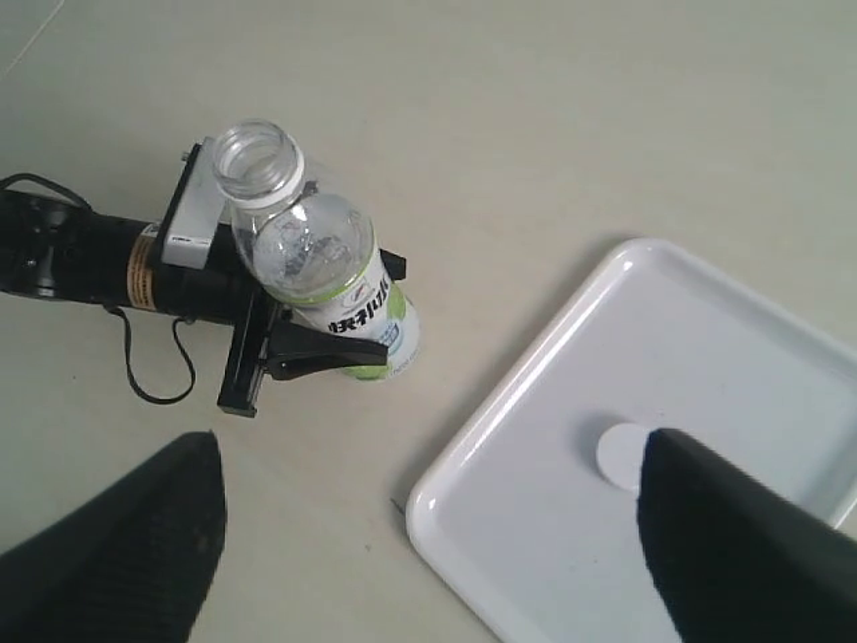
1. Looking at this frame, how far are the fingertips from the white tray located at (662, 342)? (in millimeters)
About 351 millimeters.
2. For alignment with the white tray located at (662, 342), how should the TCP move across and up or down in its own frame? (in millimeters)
Right 157 millimeters, then down 107 millimeters.
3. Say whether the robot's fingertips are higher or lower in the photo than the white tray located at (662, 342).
Lower.
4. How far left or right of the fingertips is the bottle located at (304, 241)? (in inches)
Left 2.1 inches.
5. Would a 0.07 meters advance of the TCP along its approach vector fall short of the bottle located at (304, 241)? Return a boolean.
True
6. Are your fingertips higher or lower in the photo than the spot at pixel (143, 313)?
Lower.
